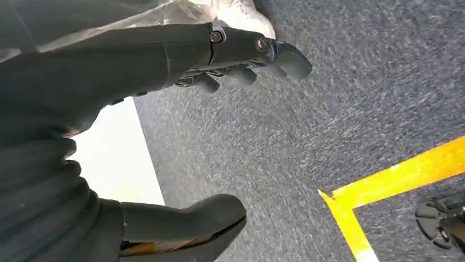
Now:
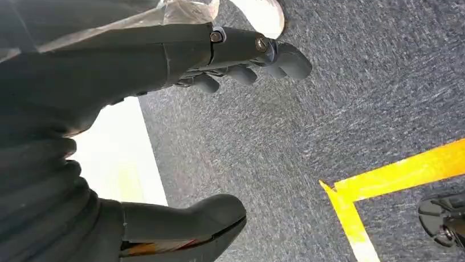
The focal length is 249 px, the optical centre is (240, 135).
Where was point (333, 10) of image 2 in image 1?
[320, 25]
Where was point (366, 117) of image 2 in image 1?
[358, 124]
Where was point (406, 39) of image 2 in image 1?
[389, 49]
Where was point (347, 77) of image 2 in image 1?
[338, 87]
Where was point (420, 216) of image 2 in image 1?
[418, 219]
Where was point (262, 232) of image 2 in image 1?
[265, 244]
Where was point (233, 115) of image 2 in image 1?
[231, 129]
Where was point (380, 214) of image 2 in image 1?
[380, 220]
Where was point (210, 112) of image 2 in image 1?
[209, 127]
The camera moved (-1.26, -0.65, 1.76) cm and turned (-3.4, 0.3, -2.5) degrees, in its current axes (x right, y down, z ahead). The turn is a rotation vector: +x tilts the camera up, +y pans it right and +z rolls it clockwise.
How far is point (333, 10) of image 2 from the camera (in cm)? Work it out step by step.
In image 1: (320, 25)
Lens distortion: small
With the camera's turn undone = (320, 25) rotated by (3.4, -0.3, 2.5) degrees = (326, 11)
Disparity in x = 326 - 333 = -7 px, too small to triangulate
Depth ≈ 64.6 cm
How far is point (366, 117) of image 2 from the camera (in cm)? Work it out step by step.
In image 1: (358, 124)
Lens distortion: small
With the camera's turn undone = (358, 124) rotated by (3.4, -0.3, 2.5) degrees = (358, 114)
Disparity in x = 358 - 366 = -8 px, too small to triangulate
Depth ≈ 60.8 cm
